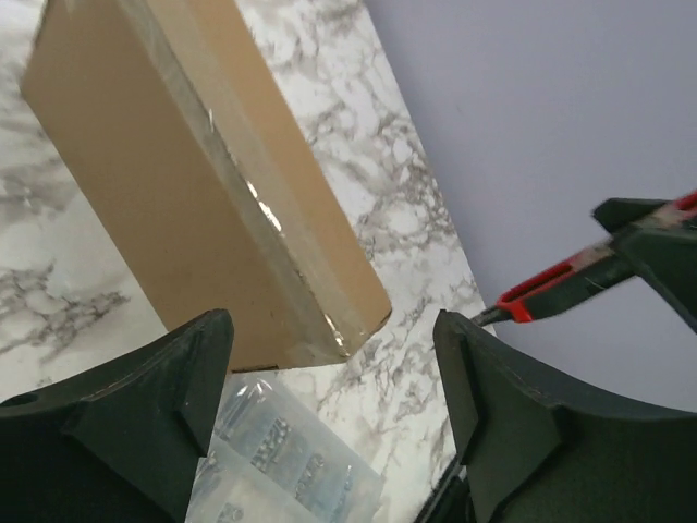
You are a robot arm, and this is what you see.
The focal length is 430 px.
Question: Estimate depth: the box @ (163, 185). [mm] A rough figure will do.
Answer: 262 millimetres

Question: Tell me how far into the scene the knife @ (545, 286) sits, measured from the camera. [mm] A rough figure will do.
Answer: 226 millimetres

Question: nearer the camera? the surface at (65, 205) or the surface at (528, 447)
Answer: The surface at (528, 447)

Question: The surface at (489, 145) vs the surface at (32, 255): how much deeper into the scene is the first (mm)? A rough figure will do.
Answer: 408 millimetres

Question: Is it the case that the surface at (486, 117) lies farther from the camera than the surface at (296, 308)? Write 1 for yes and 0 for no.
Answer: 1

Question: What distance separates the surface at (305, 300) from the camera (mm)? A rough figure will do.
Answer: 233 millimetres

